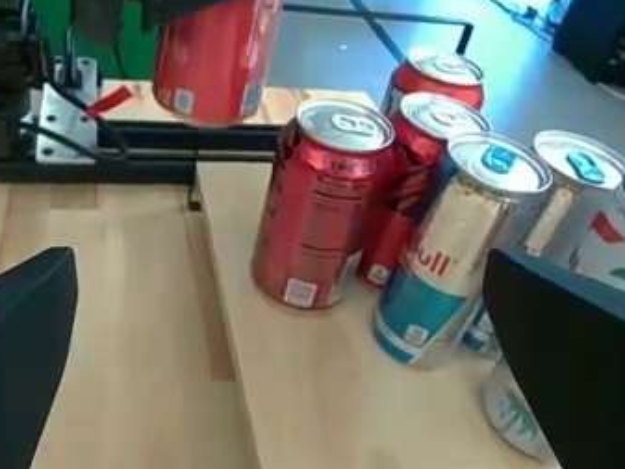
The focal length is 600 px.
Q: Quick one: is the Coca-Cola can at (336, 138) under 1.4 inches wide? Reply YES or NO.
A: NO
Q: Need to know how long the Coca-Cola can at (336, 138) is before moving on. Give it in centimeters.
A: 12.5 centimeters or so.
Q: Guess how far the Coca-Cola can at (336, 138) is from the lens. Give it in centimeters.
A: The Coca-Cola can at (336, 138) sits about 31.3 centimeters away.
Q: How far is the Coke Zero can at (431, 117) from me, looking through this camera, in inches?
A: It's roughly 13.7 inches from the lens.
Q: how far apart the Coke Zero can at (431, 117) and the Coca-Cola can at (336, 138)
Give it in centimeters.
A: That's roughly 7.1 centimeters.
